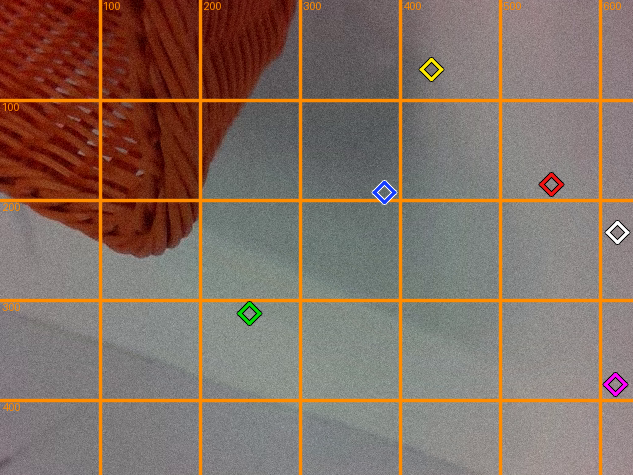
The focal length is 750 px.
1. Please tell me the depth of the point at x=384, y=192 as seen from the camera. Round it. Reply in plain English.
Estimated at 13 in.
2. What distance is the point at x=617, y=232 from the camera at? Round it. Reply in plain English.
Somewhere near 10 in.
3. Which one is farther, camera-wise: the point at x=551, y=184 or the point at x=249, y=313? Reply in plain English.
Farther: the point at x=249, y=313
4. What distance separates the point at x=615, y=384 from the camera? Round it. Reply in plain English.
That's 11 in.
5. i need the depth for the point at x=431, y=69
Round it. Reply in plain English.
It's 11 in away.
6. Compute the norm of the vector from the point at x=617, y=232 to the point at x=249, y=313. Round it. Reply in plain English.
I'd say 9 in.
